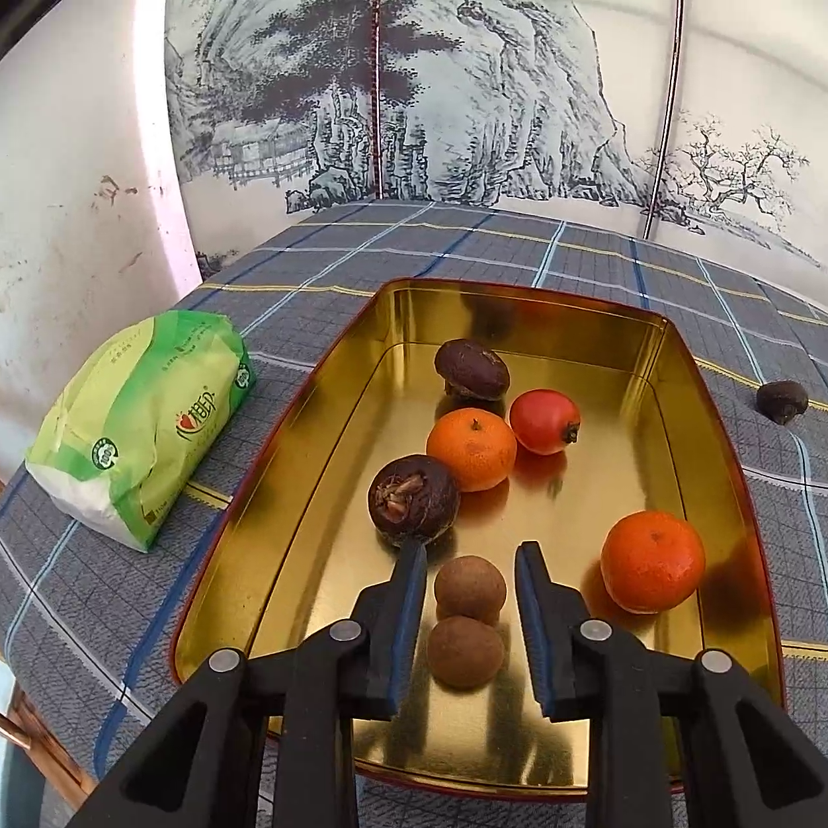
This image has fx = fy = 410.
To bring the green packet @ x=127, y=431 horizontally closer to the dark fruit @ x=413, y=500, is moving it leftward in the image the wrong way? yes
Counting items across the picture from one side, which side, left or right, should you count from for the green packet @ x=127, y=431 to be counted before the orange fruit @ x=475, y=443? left
